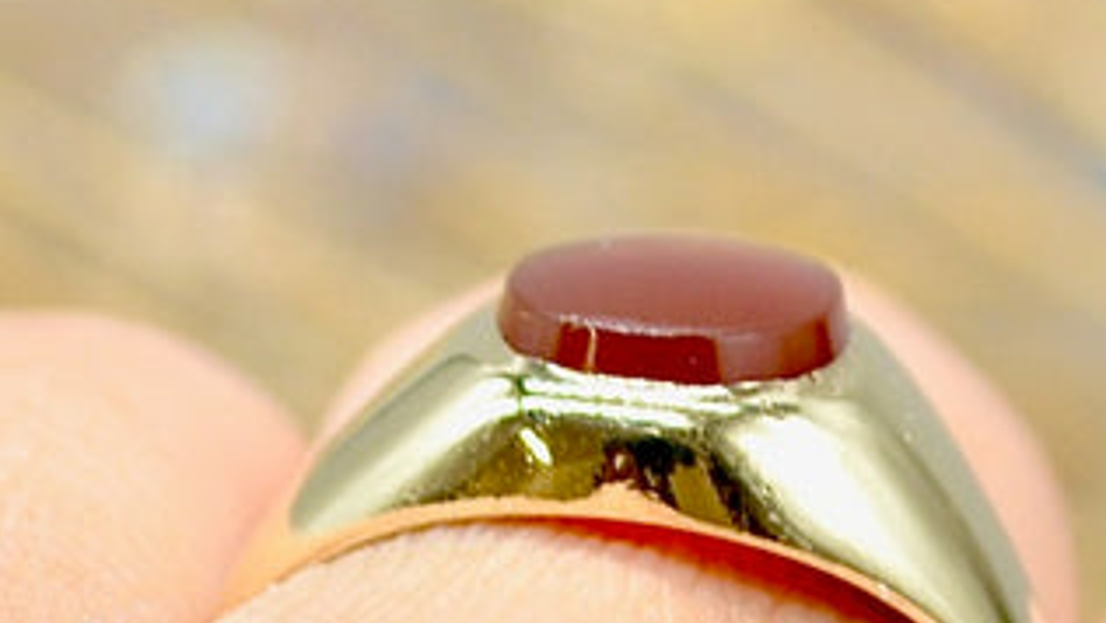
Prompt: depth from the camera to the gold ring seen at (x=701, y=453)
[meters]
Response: 0.141

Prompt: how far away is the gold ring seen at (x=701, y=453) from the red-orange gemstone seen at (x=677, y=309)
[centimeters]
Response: 0.5

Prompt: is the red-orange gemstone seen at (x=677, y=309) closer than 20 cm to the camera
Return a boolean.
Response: true

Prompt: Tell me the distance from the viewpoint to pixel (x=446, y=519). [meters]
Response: 0.142

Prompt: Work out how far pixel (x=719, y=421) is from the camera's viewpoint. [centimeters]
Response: 14.1

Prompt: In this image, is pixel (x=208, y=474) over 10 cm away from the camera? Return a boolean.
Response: true

